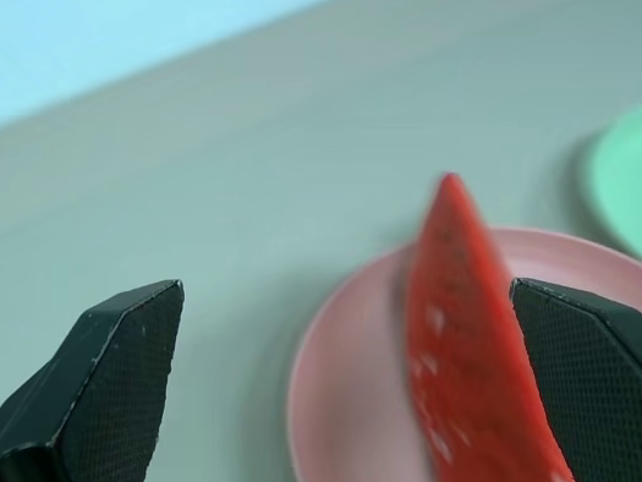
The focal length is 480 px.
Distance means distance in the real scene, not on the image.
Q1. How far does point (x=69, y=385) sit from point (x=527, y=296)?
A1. around 8.2 cm

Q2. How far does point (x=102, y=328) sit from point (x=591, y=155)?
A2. around 31.7 cm

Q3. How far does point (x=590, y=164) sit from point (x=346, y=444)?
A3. around 22.6 cm

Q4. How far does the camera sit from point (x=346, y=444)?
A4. around 21.3 cm

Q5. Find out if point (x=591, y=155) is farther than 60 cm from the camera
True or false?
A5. false

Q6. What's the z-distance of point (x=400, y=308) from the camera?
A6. around 25.2 cm

